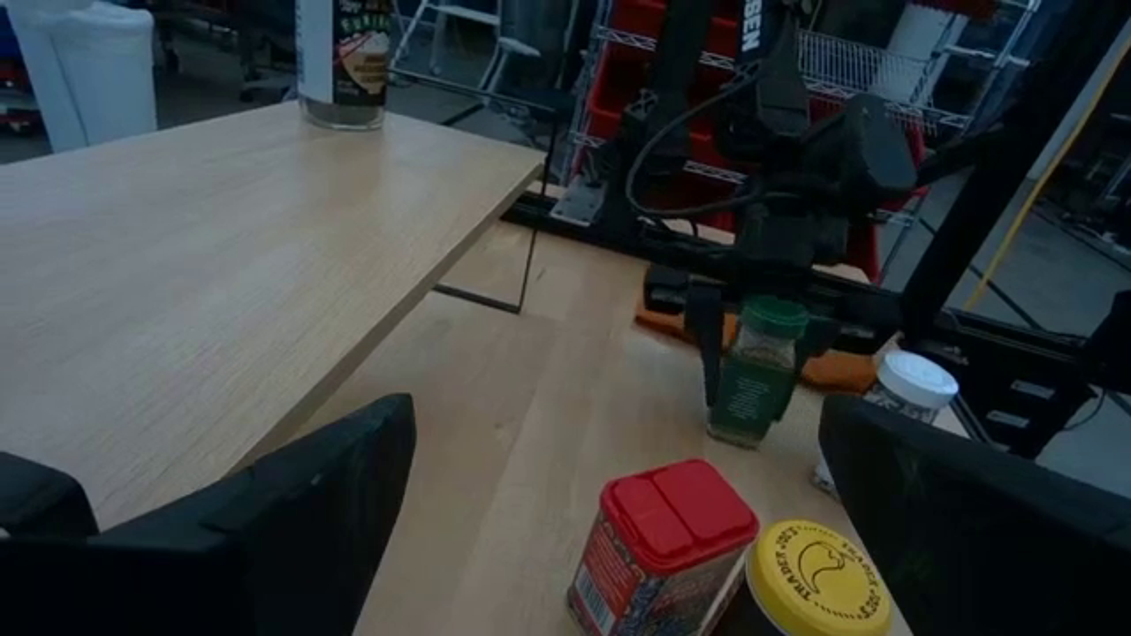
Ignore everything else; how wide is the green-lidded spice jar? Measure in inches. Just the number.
2.0
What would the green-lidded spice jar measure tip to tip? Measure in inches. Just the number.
4.5
